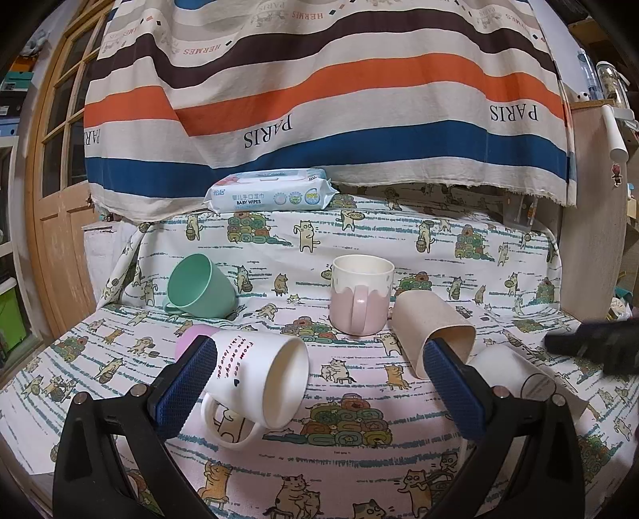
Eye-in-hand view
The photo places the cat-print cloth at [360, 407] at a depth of 7.8 inches.
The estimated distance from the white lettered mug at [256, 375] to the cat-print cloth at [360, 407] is 4.3 inches.
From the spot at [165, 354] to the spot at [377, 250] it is 13.6 inches.
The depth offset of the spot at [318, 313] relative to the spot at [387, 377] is 5.1 inches.
